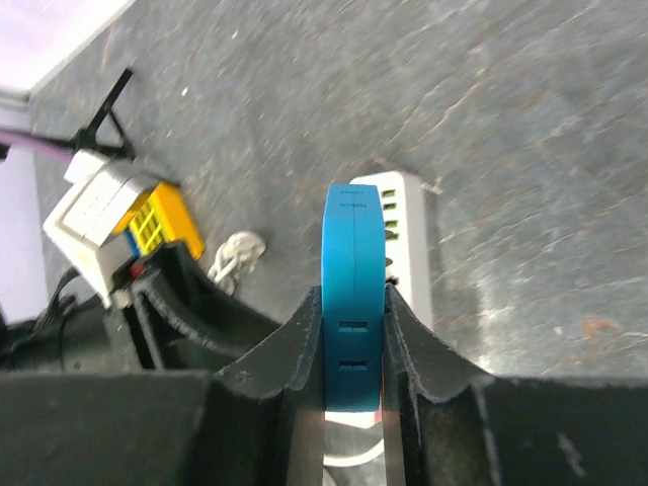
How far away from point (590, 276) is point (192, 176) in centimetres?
41.3

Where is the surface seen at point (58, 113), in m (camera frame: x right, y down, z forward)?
(-0.428, -0.209, 0.742)

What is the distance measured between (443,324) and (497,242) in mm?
73

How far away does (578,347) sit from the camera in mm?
259

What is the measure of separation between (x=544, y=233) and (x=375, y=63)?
0.19m

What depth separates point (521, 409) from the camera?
0.104 feet

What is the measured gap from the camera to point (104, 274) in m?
0.24

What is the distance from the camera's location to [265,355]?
88 mm

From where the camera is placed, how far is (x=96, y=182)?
9.46 inches

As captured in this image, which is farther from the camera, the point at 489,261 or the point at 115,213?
the point at 489,261

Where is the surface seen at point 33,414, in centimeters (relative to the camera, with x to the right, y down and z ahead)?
(-2.2, 1.3, 3.5)

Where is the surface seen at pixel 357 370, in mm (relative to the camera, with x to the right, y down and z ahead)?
(9, 34, 116)

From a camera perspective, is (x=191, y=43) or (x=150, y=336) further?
(x=191, y=43)

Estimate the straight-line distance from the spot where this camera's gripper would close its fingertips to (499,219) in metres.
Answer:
0.18

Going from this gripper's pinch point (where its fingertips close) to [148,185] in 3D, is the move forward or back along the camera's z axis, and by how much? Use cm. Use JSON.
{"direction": "forward", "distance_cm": 10.8}

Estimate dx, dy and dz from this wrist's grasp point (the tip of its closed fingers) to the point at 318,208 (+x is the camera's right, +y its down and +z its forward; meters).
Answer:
(-0.015, -0.048, 0.242)

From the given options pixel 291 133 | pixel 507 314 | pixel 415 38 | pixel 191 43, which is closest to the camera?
pixel 507 314

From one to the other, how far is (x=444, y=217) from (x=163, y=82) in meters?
0.40

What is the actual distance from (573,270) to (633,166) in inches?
2.73

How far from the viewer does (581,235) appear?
0.840ft

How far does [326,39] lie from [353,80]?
50 mm

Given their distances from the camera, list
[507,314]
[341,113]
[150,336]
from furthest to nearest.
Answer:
[341,113], [507,314], [150,336]

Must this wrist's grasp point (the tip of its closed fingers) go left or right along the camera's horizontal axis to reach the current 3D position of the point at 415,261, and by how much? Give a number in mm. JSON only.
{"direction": "right", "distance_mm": 55}

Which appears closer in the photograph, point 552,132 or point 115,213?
point 115,213

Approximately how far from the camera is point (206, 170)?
1.622 ft

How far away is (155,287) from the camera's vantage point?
233 millimetres

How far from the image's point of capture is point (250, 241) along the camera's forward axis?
419 millimetres
